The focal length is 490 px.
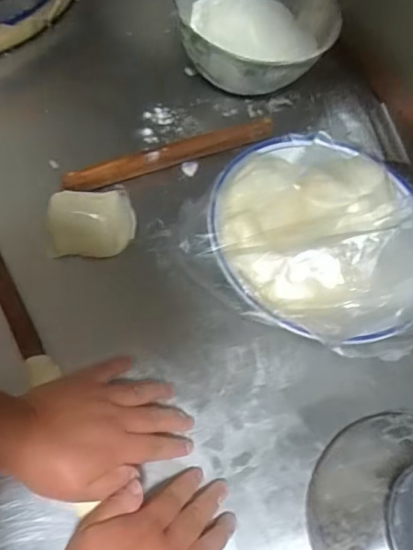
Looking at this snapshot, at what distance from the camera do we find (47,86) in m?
0.675

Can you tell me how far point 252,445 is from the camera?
0.460 metres

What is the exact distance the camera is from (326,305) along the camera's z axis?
0.417 m

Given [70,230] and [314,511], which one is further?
[70,230]

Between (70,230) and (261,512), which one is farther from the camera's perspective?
(70,230)

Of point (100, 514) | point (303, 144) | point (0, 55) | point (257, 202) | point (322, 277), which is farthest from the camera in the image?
point (0, 55)

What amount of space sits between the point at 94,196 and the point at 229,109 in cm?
24.0

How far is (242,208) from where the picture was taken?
46.6 centimetres

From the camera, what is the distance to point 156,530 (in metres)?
0.371

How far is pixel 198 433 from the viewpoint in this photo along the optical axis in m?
0.457

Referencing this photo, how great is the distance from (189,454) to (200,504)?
0.155 ft

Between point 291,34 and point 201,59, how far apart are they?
15.1cm

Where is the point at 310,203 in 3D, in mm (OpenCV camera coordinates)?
(99, -68, 479)

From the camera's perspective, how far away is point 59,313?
1.728 feet

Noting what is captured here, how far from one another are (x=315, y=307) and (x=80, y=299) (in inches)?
10.08

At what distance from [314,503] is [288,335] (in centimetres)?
15.9

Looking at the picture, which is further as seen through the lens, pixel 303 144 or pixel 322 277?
pixel 303 144

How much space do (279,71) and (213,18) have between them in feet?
0.483

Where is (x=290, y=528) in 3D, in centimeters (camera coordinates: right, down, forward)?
(7.2, 22.0, 43.5)

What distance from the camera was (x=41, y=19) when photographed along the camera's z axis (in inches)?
24.61

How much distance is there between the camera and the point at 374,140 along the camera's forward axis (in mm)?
663

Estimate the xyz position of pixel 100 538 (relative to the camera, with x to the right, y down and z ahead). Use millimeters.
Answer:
(-78, 191, 354)

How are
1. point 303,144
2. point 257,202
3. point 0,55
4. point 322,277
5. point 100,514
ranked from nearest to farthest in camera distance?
point 100,514 < point 322,277 < point 257,202 < point 303,144 < point 0,55
